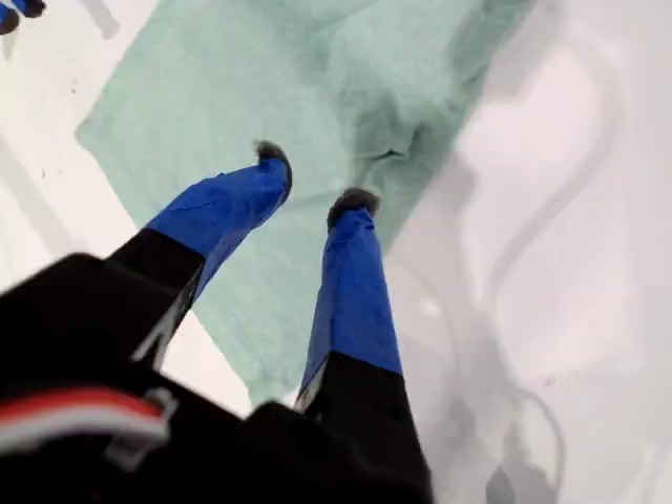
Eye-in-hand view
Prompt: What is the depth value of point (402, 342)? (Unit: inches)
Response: 13.1 inches

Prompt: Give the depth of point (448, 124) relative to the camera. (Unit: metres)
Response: 0.296 metres

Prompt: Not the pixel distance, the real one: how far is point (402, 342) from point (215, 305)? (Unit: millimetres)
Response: 158 millimetres

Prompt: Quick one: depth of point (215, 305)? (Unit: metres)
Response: 0.408 metres

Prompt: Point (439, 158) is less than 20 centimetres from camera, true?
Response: Nope

